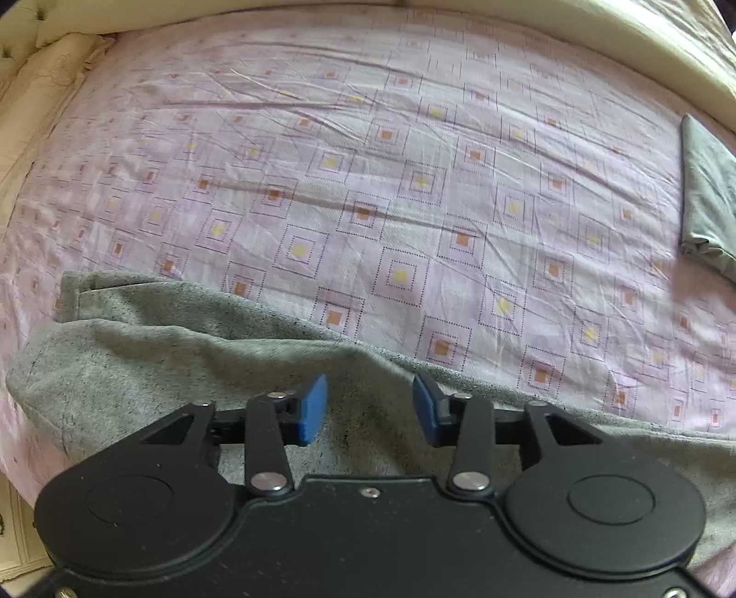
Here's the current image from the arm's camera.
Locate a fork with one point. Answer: no fork in view
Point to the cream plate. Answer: no cream plate in view
